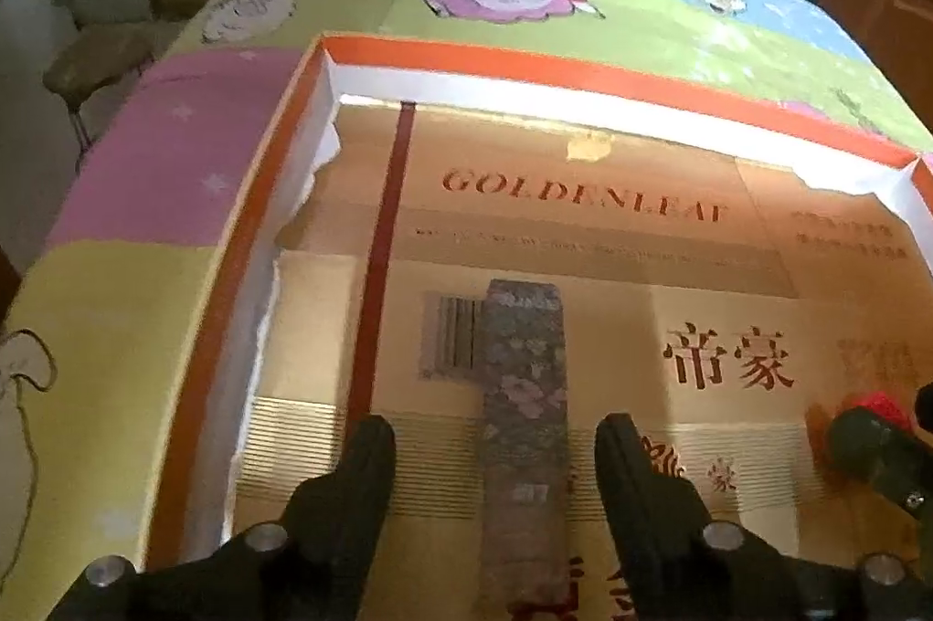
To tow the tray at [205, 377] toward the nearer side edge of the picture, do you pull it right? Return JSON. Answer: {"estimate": "no"}
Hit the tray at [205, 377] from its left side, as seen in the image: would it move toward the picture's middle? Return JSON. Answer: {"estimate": "yes"}
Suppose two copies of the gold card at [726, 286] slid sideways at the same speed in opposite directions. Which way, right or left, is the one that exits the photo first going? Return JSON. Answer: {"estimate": "right"}
